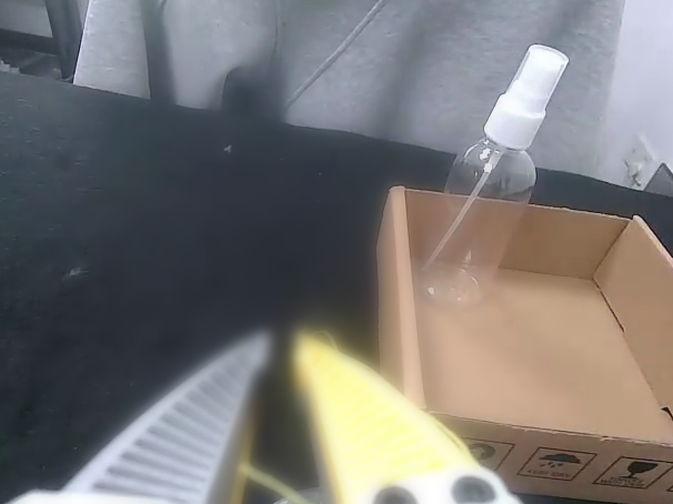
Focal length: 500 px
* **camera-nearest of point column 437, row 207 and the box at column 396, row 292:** The box at column 396, row 292
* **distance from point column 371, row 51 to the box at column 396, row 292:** 32.3 cm
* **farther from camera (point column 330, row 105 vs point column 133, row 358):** Point column 330, row 105
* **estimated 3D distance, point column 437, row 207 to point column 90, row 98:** 34.3 cm
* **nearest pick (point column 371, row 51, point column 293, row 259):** Point column 293, row 259
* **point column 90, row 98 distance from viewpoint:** 45.8 cm
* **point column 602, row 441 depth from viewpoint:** 19.4 cm
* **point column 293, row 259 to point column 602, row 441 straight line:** 20.1 cm
